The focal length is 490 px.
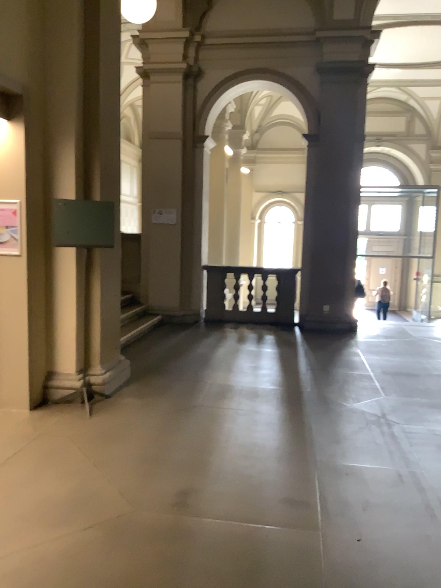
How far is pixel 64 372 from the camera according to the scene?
459cm

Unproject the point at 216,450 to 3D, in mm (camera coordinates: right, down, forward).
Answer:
(-26, 1163, 3520)

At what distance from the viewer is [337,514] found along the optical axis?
2756mm

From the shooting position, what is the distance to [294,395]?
4.75 metres

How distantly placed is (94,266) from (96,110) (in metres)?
1.45

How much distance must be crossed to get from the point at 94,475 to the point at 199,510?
0.77 meters

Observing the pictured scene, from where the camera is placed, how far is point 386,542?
8.28 feet

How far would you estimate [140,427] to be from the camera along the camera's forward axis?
3895 millimetres

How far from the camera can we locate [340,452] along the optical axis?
3.53m

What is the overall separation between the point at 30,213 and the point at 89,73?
4.46 ft

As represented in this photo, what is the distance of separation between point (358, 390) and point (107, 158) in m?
3.35

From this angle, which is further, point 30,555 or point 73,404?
point 73,404

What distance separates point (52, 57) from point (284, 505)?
3.92 m

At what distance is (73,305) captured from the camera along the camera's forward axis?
14.6ft

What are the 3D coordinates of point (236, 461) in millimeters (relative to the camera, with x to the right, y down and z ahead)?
(116, 1185, 3350)

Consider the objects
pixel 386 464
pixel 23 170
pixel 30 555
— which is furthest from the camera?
pixel 23 170

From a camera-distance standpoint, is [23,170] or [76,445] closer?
[76,445]

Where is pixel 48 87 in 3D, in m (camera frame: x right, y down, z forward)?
(-1.47, -1.71, 4.21)

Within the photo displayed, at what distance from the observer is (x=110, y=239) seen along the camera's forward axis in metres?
4.54

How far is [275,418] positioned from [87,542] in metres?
2.05

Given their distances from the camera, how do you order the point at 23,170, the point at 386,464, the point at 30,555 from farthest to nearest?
the point at 23,170, the point at 386,464, the point at 30,555

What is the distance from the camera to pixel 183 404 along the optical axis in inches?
175
